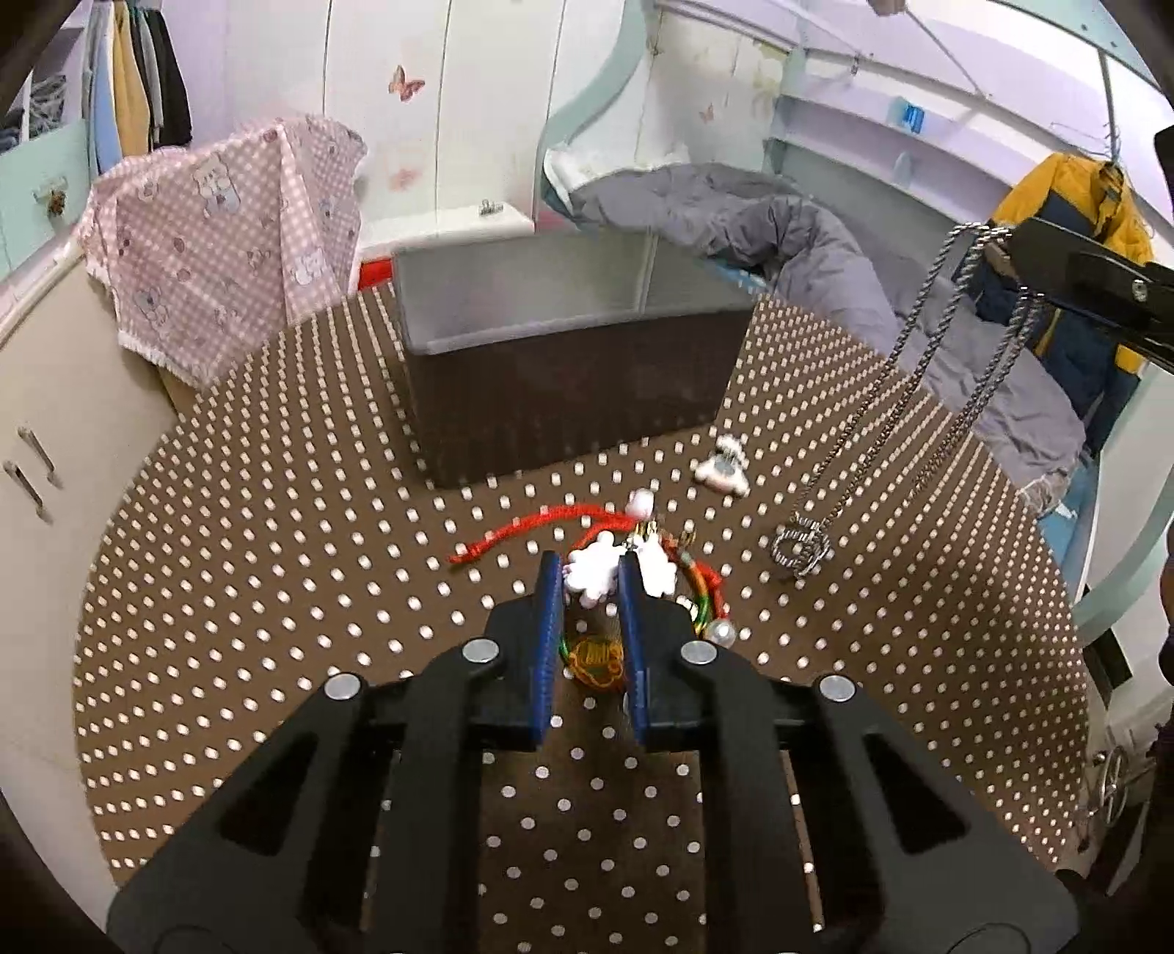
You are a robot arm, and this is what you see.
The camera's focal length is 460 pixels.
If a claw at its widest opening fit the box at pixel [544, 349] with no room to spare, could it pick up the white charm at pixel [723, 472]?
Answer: yes
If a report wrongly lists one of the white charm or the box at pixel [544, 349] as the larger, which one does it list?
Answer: the white charm
